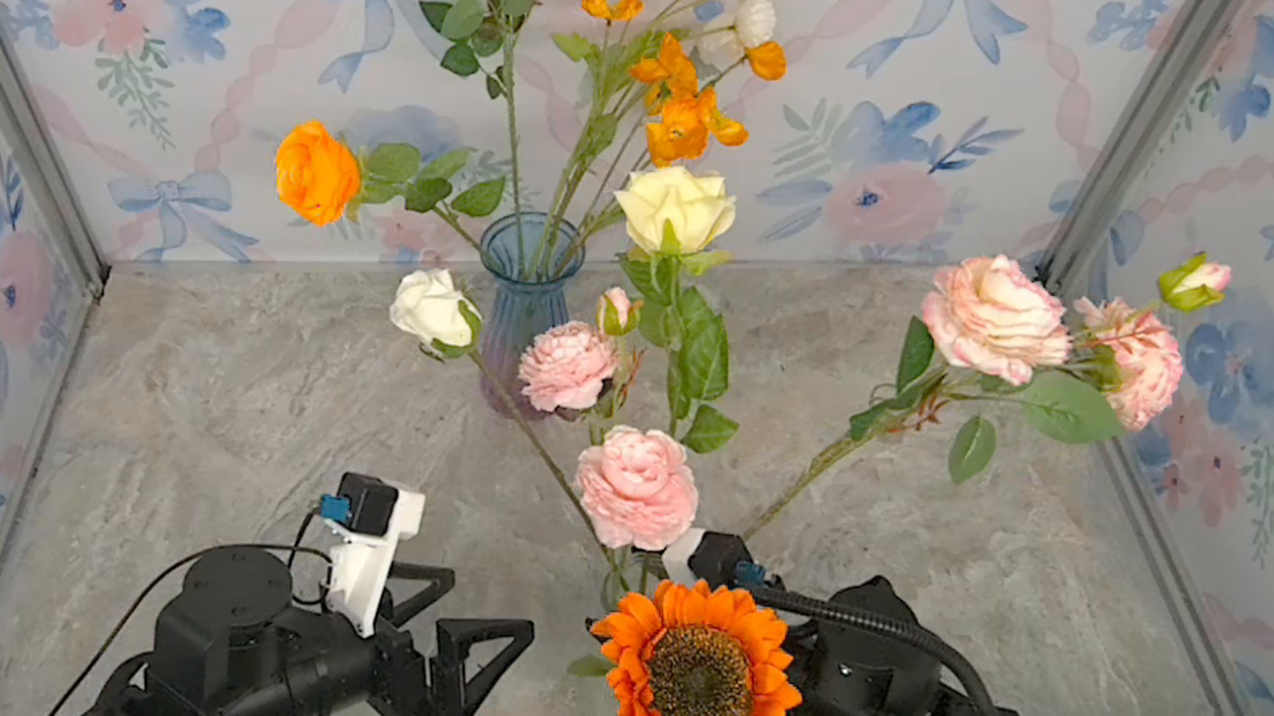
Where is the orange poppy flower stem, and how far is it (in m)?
(669, 115), 0.831 m
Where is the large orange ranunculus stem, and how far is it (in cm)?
(320, 174), 71.9 cm
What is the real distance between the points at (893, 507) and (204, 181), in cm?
84.0
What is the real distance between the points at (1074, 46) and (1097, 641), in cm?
59.6
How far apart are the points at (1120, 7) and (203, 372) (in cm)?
103.2
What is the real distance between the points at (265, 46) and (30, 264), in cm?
38.0
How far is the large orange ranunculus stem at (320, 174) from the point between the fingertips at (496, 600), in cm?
32.3
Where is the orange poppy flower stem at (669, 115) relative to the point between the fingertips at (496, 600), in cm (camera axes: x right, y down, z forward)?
14.0, -36.7, 14.6
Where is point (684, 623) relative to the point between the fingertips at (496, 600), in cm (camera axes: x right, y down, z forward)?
9.6, -3.2, -19.1
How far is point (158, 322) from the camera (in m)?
1.19
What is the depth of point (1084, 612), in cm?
95.5
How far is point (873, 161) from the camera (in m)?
1.15
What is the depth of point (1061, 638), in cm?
93.6
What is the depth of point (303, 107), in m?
1.09
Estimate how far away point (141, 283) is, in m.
1.23
